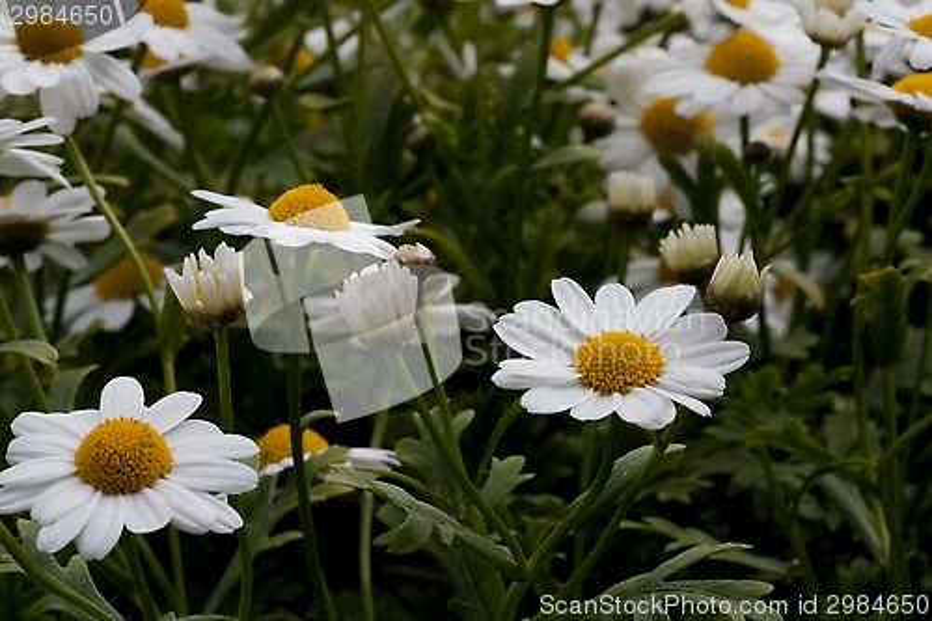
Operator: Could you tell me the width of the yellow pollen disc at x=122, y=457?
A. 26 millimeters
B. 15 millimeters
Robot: B.
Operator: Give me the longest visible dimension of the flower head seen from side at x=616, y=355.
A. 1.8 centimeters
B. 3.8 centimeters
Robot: B.
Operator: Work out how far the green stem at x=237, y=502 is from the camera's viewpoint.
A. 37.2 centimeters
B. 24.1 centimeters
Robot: A.
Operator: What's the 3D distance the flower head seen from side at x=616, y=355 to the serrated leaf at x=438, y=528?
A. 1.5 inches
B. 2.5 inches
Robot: A.
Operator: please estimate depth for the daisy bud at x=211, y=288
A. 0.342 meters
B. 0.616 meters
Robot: A.
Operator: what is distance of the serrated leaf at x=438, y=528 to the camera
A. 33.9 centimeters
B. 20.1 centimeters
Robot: A.
